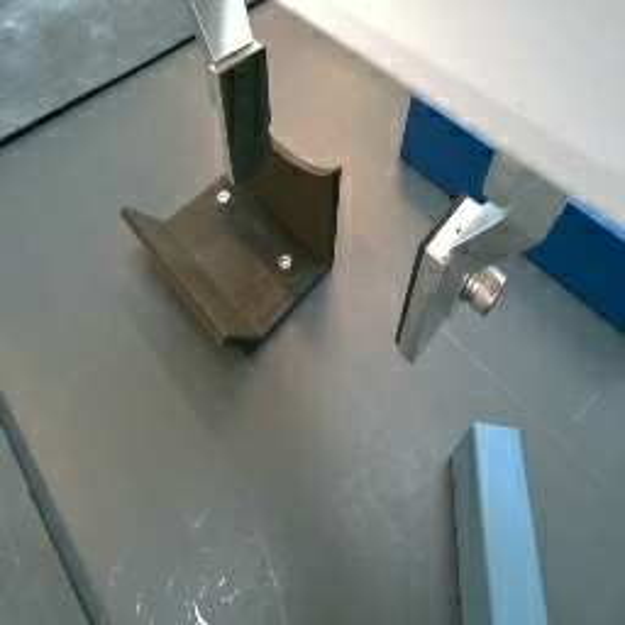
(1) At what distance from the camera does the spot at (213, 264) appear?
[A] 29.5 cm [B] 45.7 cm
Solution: A
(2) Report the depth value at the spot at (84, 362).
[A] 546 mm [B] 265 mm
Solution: B
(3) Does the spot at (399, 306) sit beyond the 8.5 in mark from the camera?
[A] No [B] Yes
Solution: B
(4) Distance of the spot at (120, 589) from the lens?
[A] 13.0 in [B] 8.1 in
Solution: B
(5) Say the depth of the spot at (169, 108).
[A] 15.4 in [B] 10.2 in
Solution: A
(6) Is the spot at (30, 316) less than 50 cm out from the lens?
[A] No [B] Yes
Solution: B
